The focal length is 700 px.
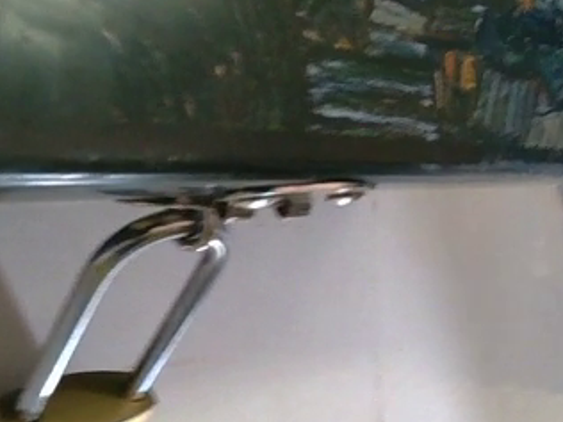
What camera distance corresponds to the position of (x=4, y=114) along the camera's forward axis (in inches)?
1.98

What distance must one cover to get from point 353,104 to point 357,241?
0.462 ft

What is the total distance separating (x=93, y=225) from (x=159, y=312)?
0.088 feet

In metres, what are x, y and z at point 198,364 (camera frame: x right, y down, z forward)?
(-0.021, 0.038, 0.172)

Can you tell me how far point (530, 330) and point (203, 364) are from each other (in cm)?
18.6

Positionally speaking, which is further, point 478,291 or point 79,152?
point 478,291

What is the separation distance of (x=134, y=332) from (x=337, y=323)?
0.07m

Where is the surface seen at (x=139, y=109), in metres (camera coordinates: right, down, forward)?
(-0.012, -0.008, 0.059)

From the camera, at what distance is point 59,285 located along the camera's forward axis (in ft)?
0.48

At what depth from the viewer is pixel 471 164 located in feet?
0.32

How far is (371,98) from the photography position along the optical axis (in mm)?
82

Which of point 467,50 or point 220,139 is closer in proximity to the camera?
point 220,139

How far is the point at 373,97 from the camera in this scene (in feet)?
0.27

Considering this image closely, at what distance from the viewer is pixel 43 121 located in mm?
53

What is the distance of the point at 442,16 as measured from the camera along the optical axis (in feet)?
0.31

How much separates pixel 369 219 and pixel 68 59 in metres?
0.17

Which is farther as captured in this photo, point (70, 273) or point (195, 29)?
point (70, 273)

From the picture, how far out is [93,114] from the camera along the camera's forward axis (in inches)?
2.20

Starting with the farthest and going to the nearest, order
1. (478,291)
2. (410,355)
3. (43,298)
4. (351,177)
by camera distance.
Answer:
(478,291) > (410,355) > (43,298) > (351,177)

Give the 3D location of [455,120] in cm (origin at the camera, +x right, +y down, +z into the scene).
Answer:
(2.3, -1.2, 9.6)

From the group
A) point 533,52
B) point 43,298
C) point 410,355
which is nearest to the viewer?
point 533,52

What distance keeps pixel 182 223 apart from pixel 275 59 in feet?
0.11

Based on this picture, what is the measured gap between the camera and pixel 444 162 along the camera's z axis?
3.68 inches
